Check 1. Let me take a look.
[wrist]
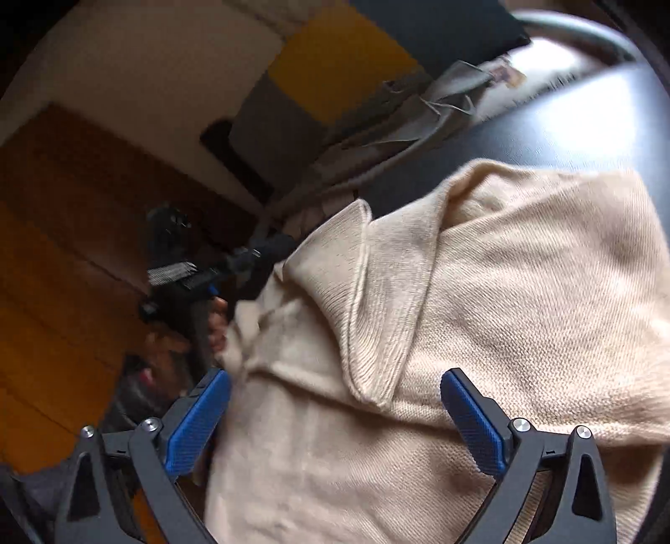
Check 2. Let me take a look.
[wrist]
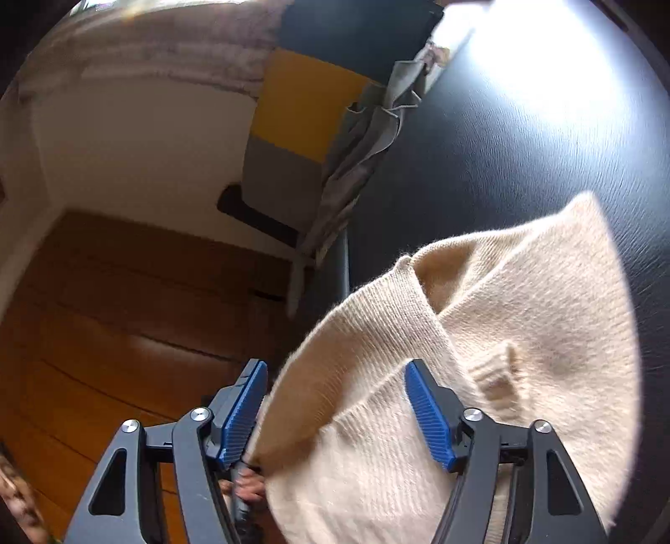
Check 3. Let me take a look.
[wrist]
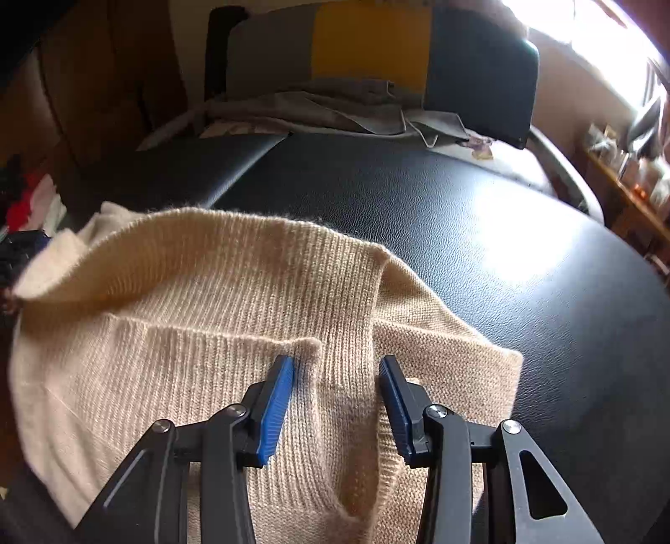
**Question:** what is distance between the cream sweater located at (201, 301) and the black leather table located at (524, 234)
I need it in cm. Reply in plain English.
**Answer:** A string stretched from the cream sweater located at (201, 301) to the black leather table located at (524, 234) would measure 35.4 centimeters.

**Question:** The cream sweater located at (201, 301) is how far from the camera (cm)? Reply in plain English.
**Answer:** The range from the camera to the cream sweater located at (201, 301) is 15.8 centimeters.

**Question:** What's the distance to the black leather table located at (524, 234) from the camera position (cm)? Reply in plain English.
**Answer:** From where the picture was taken, the black leather table located at (524, 234) is about 26.1 centimeters away.

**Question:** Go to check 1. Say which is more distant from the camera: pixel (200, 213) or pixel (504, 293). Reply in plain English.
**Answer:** Between pixel (200, 213) and pixel (504, 293), the more distant from the lens is pixel (200, 213).

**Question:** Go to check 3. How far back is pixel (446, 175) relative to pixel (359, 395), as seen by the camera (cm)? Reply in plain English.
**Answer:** Taking pixel (359, 395) as the reference, pixel (446, 175) is farther away by 20.1 centimeters.

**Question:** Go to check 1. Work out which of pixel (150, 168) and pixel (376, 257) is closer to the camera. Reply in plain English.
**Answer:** Between pixel (376, 257) and pixel (150, 168), the nearer to the camera turns out to be pixel (376, 257).

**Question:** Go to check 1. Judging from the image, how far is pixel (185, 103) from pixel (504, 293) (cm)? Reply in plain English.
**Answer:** Taking depth into account, pixel (185, 103) and pixel (504, 293) are 140.7 centimeters apart.

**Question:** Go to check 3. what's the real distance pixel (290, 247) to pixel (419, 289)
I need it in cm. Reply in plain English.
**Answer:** The real-world distance between pixel (290, 247) and pixel (419, 289) is approximately 9.7 centimeters.

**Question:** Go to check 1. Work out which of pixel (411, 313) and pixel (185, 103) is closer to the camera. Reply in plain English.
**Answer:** Between pixel (411, 313) and pixel (185, 103), the one more in the foreground is pixel (411, 313).

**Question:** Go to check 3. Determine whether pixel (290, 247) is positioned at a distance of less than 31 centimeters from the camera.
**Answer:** yes

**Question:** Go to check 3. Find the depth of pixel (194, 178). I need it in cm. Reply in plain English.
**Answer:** Pixel (194, 178) appears at a camera distance of 34.5 centimeters.

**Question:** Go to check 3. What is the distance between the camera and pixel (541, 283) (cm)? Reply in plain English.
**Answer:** The scene depth at pixel (541, 283) is 21.9 centimeters.

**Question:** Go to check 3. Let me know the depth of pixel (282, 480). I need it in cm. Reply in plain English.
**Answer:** The distance between the camera and pixel (282, 480) comes out to 9.7 centimeters.

